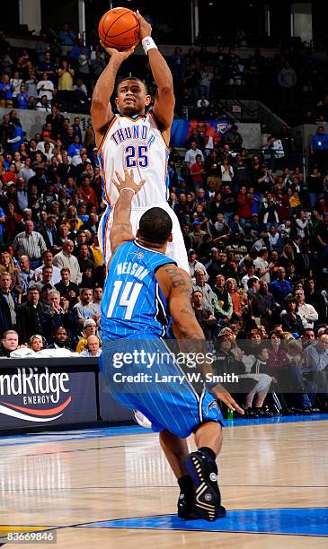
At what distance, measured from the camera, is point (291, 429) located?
41.4 feet

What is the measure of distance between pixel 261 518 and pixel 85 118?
18992mm

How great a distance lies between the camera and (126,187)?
262 inches

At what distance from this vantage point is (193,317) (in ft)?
16.9

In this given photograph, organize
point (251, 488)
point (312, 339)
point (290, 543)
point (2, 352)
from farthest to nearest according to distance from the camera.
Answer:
point (312, 339), point (2, 352), point (251, 488), point (290, 543)

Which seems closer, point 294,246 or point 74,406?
point 74,406

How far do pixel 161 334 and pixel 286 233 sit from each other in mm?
16060

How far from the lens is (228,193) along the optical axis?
21.8 metres

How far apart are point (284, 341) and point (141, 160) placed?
28.8 ft

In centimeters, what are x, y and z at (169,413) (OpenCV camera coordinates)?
(3, 76, 520)

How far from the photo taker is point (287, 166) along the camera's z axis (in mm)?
26484

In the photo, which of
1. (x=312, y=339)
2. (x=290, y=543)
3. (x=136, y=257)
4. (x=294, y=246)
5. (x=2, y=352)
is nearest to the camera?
(x=290, y=543)

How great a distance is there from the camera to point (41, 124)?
2220cm

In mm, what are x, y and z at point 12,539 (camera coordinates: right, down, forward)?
(-752, 1315, 4695)

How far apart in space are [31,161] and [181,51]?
33.2 ft

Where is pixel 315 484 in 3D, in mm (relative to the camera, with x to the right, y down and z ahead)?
(1067, 1481, 6660)

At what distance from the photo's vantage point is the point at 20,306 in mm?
13688

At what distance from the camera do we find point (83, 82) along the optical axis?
24250 mm

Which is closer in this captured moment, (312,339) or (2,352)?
(2,352)

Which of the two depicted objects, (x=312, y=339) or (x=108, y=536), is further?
(x=312, y=339)

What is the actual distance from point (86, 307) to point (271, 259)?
5.99m

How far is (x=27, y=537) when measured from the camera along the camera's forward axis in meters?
4.73

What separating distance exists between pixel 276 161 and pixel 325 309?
8043 millimetres
